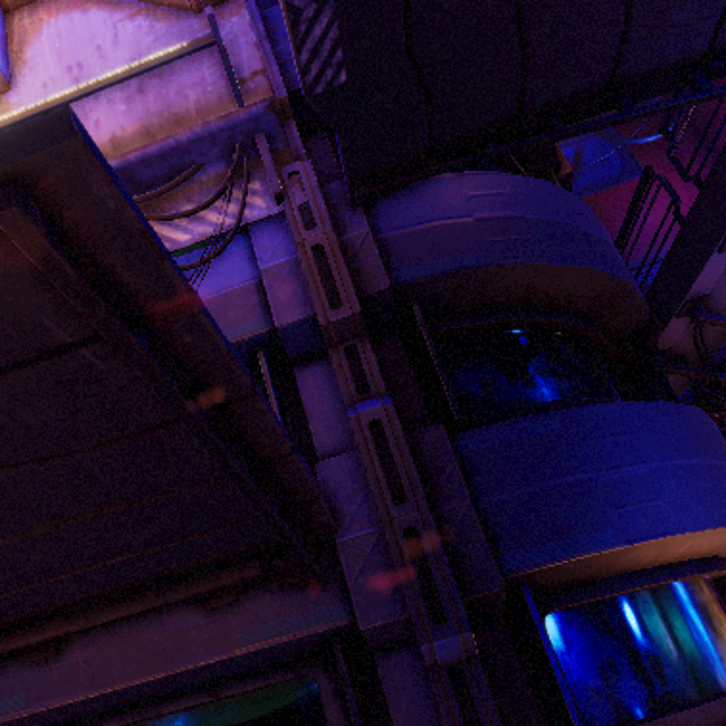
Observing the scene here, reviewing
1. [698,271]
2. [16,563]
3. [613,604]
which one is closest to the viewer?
[16,563]

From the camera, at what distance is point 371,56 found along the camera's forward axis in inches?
209

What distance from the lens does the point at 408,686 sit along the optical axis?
495 cm

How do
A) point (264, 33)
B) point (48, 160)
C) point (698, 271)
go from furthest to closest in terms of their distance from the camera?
point (698, 271) → point (264, 33) → point (48, 160)

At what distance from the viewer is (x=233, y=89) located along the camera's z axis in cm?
630

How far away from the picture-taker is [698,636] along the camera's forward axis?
19.0 feet

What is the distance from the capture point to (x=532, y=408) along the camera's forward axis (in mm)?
6417

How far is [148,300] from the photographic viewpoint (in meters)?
2.26

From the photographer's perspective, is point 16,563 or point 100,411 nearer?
point 100,411

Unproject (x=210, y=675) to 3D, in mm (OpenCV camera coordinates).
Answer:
(-1365, 2793, 5017)

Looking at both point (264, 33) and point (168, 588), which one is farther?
point (264, 33)

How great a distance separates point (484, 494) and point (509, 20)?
3.81 m

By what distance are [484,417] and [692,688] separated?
303 cm

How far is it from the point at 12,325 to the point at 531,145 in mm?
5367

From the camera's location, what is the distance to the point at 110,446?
3111mm

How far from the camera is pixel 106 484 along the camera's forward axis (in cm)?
346

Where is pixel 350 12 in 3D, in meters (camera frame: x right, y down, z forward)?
(-0.13, -2.48, 4.95)

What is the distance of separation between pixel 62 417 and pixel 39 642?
3340mm

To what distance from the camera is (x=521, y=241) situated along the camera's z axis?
691 centimetres

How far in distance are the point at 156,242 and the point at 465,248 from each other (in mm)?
4958

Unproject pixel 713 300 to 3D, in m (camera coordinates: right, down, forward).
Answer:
(5.09, -0.80, 9.89)

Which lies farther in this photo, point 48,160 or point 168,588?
point 168,588

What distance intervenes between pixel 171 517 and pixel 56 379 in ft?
6.33
